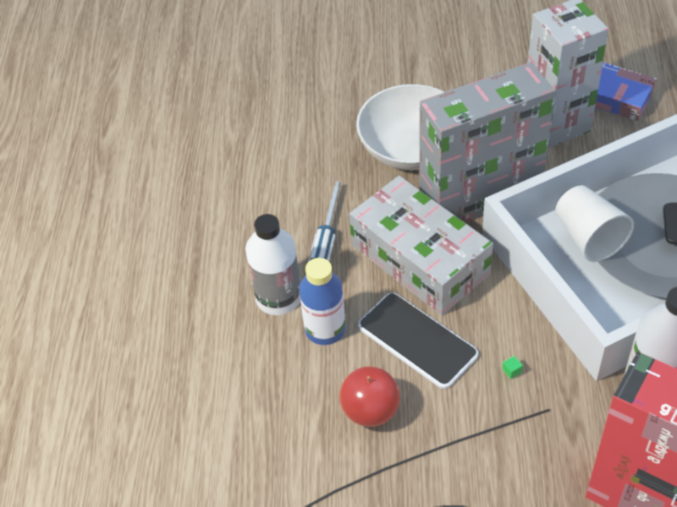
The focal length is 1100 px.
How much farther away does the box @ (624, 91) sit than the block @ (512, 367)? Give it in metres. 0.26 meters
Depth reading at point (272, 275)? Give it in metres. 1.34 meters
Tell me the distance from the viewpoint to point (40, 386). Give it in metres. 1.36 meters
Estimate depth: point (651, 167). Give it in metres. 1.53 meters
